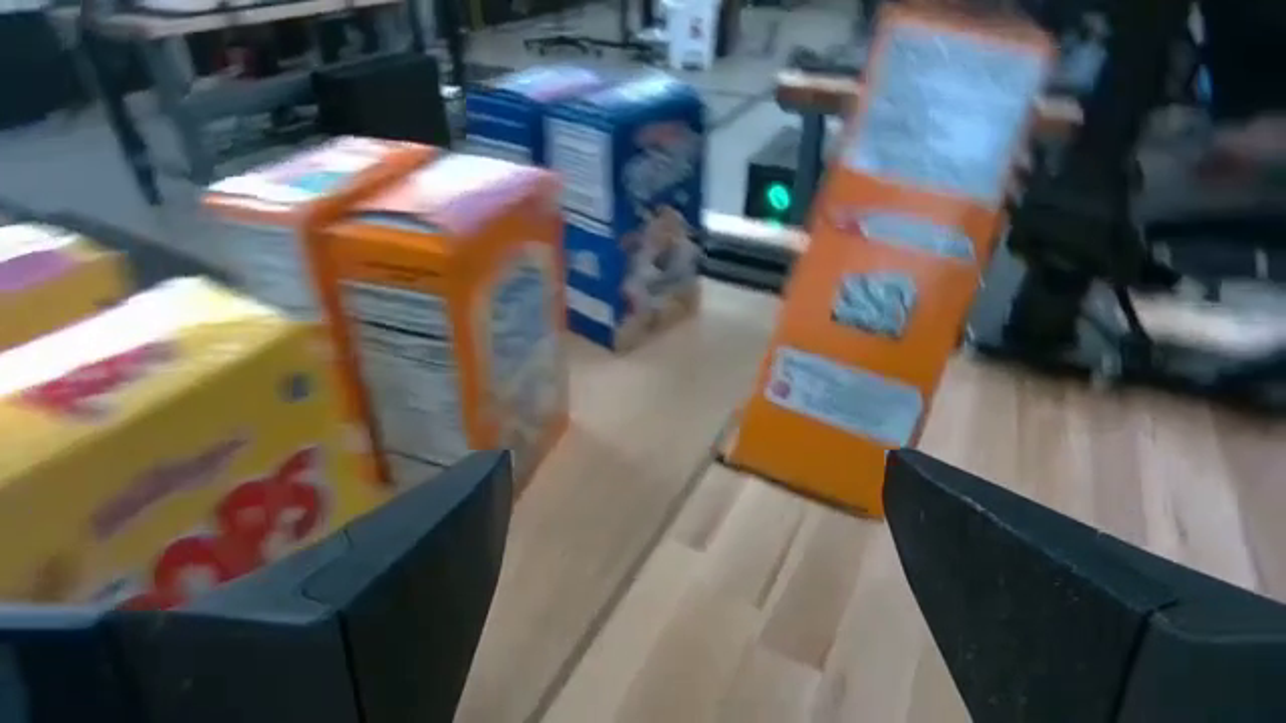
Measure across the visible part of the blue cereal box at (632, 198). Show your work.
True span ≈ 12.5 cm
Endpoints: (620, 82), (648, 334)
Span in pixels = √((648 − 620)² + (334 − 82)²) = 254 px
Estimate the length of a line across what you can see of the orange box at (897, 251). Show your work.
True span ≈ 4.1 cm
Endpoints: (811, 221), (977, 280)
Span in pixels = √((977 − 811)² + (280 − 221)²) = 176 px
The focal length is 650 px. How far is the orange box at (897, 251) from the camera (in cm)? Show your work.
Distance = focal length × true span ÷ span in pixels = 650 × 4.1 ÷ 176 = 15.1 cm
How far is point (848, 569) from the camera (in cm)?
41.2
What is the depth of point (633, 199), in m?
0.306
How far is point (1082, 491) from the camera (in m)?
0.464
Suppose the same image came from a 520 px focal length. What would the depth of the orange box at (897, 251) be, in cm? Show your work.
Distance = focal length × true span ÷ span in pixels = 520 × 4.1 ÷ 176 = 12.1 cm
